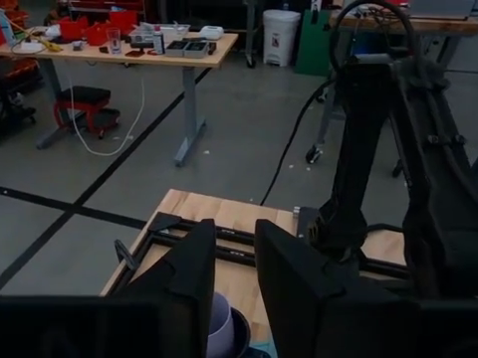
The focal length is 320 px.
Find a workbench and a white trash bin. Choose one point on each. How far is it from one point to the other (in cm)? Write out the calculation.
Workbench: pixel (159, 59), depth ≈ 213.7 cm
White trash bin: pixel (281, 36), depth ≈ 445.8 cm
Gap in the image plane ≈ 178.8 cm
Depth gap = 445.8 − 213.7 = 232.1 cm
Distance = √(gap in the image plane² + depth gap²) = √(178.8² + 232.1²) = 293.0 cm
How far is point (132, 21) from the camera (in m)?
2.640
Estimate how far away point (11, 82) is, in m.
3.118
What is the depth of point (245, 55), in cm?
496.3
